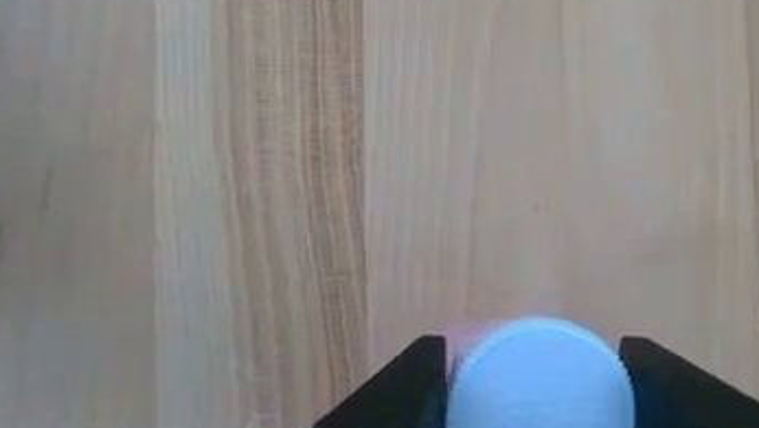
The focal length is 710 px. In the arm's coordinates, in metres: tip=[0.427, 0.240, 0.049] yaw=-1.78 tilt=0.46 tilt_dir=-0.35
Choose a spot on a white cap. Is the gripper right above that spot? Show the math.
White cap: pixel (542, 389)
Going straight down, the gripper lands at: (531, 377)
Gap right in the image ≈ 0.000 m
Gap up in the image ≈ -0.001 m
Image right, in the arm's axes = (cos(yaw), sin(yaw)) = (cos(-1.78), sin(-1.78)) = (-0.208, -0.978)
Image up, in the arm's axes = (-sin(yaw), cos(yaw)) = (0.978, -0.208)
Move = gap right * image right + gap up * image up = 0.000 * (-0.208, -0.978) + (-0.001) * (0.978, -0.208) = (-0.001, 0.000) m
Goal = tip + move = (0.427, 0.240) + (-0.001, 0.000) = (0.426, 0.240) m
Distance to move = sqrt((-0.001)^2 + 0.000^2) = 0.001 m
Lined up (within 0.02 m)? 0.001 < 0.02, so yes
